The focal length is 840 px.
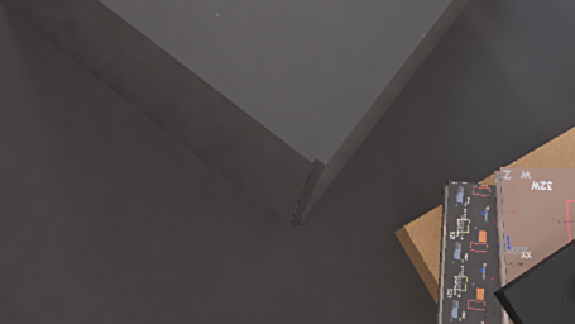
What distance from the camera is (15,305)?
2.610 feet

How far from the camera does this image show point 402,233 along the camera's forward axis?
0.792 metres

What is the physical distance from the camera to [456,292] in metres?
0.741

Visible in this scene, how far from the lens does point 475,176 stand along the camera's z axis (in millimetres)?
837

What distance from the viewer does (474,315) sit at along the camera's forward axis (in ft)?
2.420

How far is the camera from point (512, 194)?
0.741 metres

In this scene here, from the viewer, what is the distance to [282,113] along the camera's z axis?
0.500 metres

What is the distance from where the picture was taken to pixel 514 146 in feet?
2.772
